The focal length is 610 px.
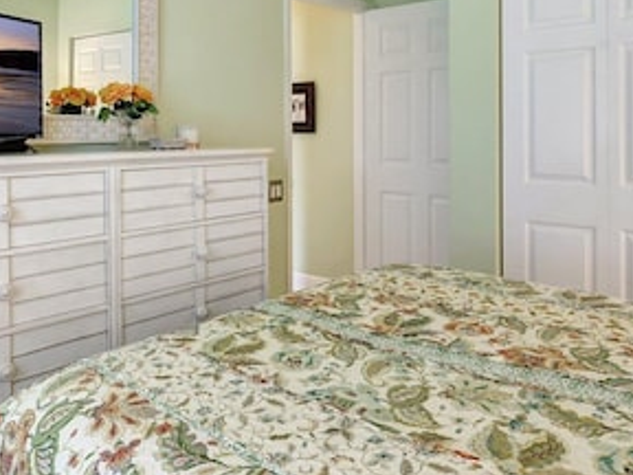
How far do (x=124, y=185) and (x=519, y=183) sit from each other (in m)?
1.89

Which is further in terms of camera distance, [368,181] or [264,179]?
[368,181]

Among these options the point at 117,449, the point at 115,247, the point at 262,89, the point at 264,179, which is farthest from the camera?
the point at 262,89

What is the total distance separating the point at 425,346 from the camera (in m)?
1.47

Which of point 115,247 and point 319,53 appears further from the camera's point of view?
point 319,53

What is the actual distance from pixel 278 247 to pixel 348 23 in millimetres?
1853

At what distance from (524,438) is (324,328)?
0.59m

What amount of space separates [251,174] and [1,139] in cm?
106

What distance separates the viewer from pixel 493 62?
296cm

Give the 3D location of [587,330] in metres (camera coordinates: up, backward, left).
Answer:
(-0.21, -1.60, -0.65)

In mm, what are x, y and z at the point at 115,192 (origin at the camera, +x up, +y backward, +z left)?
(166, -2098, 721)

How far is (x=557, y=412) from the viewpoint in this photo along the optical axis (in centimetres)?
116

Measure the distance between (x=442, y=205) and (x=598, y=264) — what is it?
1060mm

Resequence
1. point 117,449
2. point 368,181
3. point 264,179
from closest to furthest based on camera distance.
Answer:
point 117,449
point 264,179
point 368,181

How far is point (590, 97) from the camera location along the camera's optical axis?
2.78m

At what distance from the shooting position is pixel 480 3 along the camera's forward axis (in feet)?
9.68

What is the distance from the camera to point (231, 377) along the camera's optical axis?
4.09ft

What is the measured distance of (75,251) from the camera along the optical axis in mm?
2004

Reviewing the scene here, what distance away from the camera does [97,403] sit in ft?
3.68

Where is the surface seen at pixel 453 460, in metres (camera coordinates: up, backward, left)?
(-0.32, -0.98, -0.20)

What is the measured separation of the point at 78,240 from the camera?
6.57ft

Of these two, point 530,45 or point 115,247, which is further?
point 530,45

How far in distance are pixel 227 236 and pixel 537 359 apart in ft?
4.99
